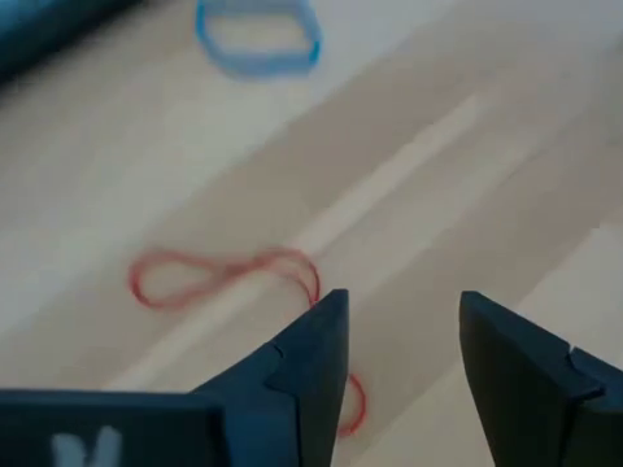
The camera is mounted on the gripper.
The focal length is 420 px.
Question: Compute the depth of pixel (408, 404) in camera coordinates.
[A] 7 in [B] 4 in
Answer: A

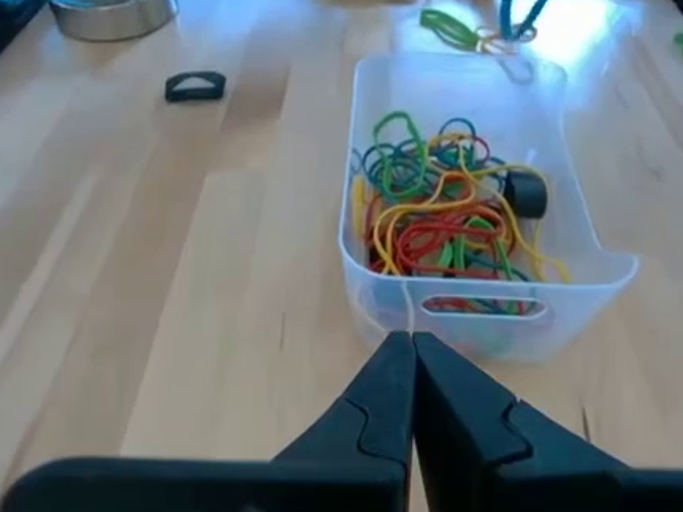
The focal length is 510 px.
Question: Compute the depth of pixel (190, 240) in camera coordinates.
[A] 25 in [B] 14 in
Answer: B

